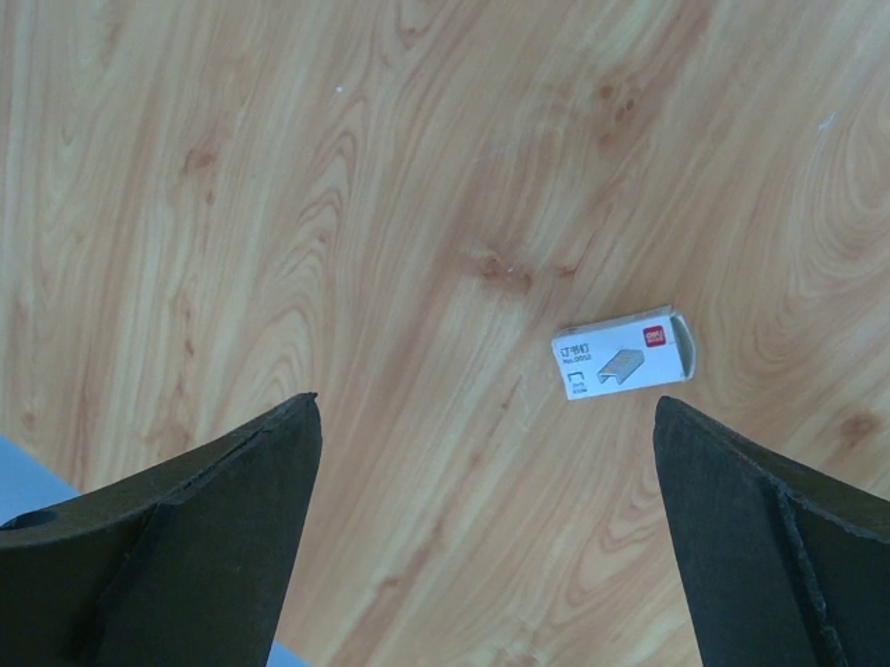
<question>Please estimate how far the small white staple box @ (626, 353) lies ahead of the gripper tips along its pointing axis.
1: 8 millimeters 2: 37 millimeters 3: 17 millimeters 4: 78 millimeters</question>
<answer>4</answer>
<question>left or right of the gripper, the small white staple box?
1: right 2: left</question>
<answer>1</answer>
